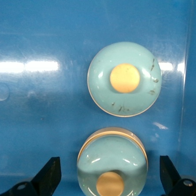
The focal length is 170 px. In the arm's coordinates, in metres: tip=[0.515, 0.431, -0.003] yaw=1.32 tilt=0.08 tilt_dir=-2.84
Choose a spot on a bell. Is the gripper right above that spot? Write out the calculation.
Bell: at (124, 79)
Going straight down, the gripper lands at: (110, 159)
Gap right in the picture ~ 0.016 m
Gap up in the picture ~ 0.074 m
Picture right, in the arm's axes = (cos(yaw), sin(yaw)) = (cos(1.32), sin(1.32)) = (0.248, 0.969)
Picture up, in the arm's axes = (-sin(yaw), cos(yaw)) = (-0.969, 0.248)
Move = gap right * picture right + gap up * picture up = 0.016 * (0.248, 0.969) + 0.074 * (-0.969, 0.248) = (-0.068, 0.034) m
Goal = tip + move = (0.515, 0.431) + (-0.068, 0.034) = (0.447, 0.465) m
Distance to move = sqrt((-0.068)**2 + 0.034**2) = 0.076 m
Lined up (within 0.02 m)? 0.076 >= 0.02, so no
